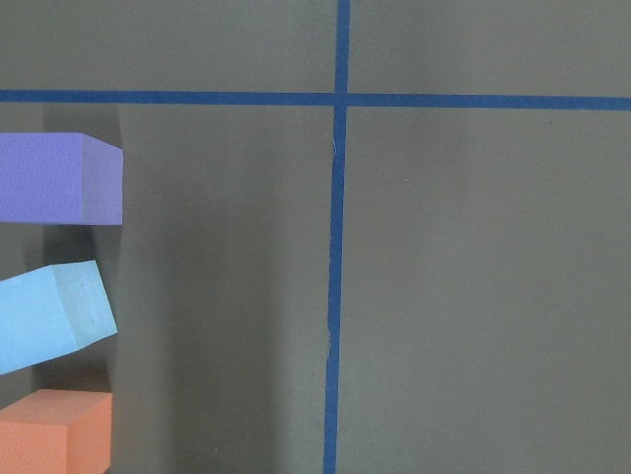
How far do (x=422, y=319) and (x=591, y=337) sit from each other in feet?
0.44

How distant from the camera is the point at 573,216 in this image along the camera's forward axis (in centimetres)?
35.7

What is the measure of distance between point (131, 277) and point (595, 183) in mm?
377

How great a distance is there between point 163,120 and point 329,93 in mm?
136

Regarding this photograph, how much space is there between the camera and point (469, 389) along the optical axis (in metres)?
0.36

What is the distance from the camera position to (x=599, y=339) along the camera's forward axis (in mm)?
357

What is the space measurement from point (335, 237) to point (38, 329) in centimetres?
22.1

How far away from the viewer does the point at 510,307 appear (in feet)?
1.18

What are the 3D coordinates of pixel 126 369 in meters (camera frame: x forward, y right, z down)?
(0.370, -0.154, 0.109)

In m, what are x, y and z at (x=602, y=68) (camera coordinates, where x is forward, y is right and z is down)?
(0.355, 0.225, -0.130)

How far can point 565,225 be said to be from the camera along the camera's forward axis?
1.172 ft

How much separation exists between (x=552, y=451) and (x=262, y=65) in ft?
1.26

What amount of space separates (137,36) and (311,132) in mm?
161

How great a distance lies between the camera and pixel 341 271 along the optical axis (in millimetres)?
363

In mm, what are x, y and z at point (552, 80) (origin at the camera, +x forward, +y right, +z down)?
(356, 186, -121)

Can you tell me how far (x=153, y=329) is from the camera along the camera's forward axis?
0.37 meters

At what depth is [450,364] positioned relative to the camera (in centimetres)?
36.1

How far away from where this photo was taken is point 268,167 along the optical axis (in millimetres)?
364
